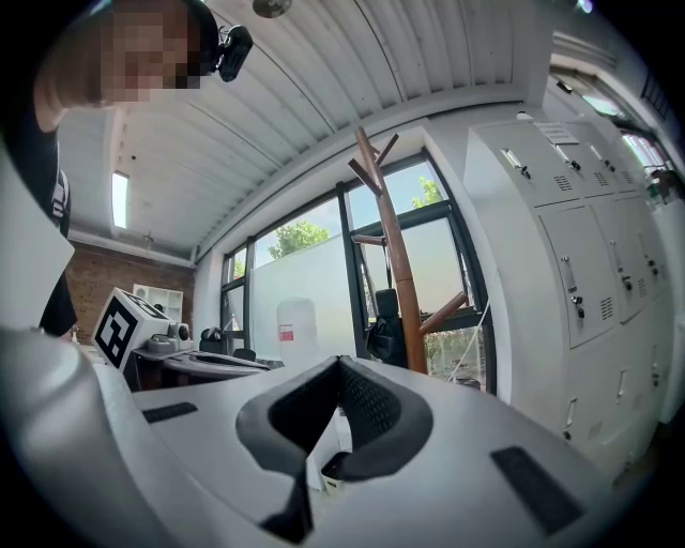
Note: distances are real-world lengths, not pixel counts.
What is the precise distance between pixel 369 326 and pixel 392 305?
98.1 centimetres

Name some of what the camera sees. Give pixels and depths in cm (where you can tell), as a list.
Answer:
- black bag (383, 325): 27.5 cm
- coat stand (401, 278): 27.1 cm
- lockers (579, 267)

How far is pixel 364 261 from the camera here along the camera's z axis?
1.39 meters

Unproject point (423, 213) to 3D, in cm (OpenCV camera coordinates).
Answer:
(64.0, -48.6, 114.7)

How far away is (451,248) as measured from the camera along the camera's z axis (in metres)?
1.13

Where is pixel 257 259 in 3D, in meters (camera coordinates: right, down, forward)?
(-1.223, -0.230, 2.188)

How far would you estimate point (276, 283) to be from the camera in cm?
185.0

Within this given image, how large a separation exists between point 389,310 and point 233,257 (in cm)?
310.7

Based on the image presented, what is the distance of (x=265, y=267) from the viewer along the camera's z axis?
2009 mm

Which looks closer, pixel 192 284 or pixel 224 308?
pixel 224 308

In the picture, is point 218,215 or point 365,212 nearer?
point 365,212

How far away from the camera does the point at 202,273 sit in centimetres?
254.7

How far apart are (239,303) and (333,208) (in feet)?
6.50

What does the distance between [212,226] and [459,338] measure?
11.779ft

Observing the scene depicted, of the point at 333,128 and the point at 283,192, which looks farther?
the point at 283,192

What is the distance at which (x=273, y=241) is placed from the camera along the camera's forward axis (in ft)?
6.74

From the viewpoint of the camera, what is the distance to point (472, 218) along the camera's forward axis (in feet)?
2.64

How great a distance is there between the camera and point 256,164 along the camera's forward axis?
1487 mm
